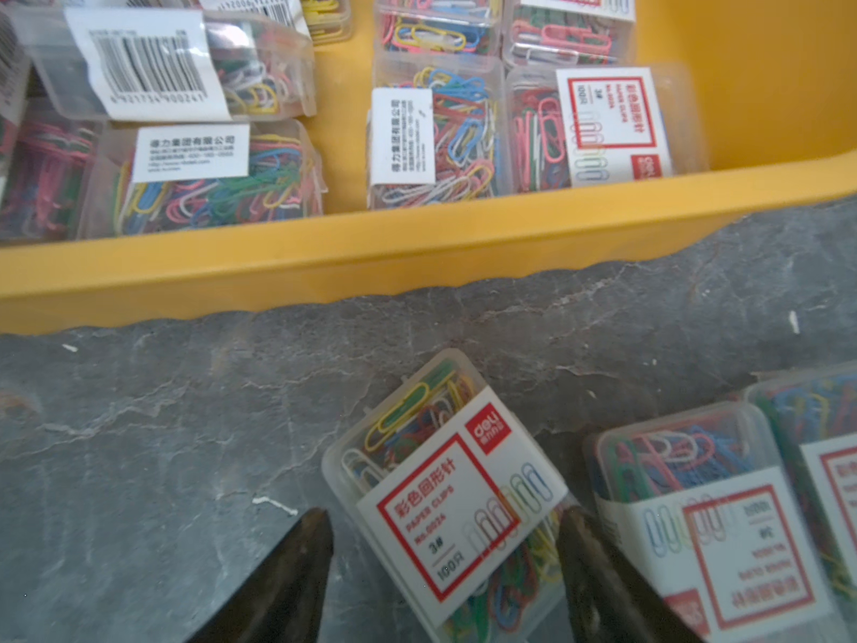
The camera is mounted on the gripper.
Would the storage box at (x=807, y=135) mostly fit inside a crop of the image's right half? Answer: Yes
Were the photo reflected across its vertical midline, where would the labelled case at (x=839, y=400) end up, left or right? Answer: Left
